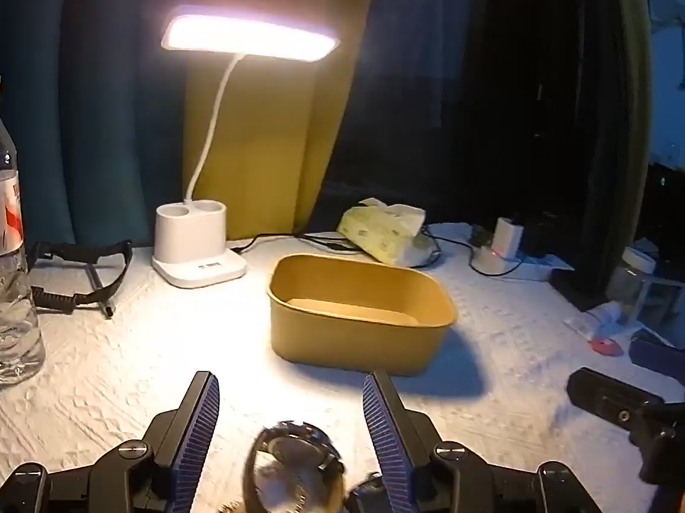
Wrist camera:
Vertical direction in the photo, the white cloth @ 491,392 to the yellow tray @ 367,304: up.
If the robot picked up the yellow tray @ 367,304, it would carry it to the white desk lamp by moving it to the left in the frame.
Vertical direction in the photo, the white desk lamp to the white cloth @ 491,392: down.
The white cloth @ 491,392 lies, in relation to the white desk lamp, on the right side of it in the image.
